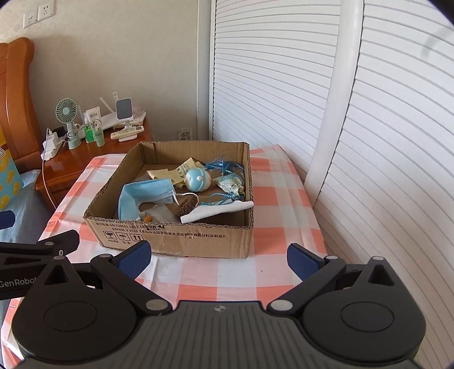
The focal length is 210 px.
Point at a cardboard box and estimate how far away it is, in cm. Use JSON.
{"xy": [176, 237], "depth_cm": 28.0}
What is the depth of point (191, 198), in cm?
37.8
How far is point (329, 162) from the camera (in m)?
0.380
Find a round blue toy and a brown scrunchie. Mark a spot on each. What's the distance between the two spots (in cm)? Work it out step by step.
Round blue toy: at (198, 180), depth: about 38.2 cm
Brown scrunchie: at (187, 204), depth: about 36.1 cm
Gap in the image plane: about 4.7 cm
Depth gap = 38.2 - 36.1 = 2.1 cm
Total distance = sqrt(gap in the image plane^2 + depth gap^2) = sqrt(4.7^2 + 2.1^2) = 5.1 cm
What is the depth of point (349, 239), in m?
0.368
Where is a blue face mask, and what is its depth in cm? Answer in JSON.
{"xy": [141, 193], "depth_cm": 35.7}
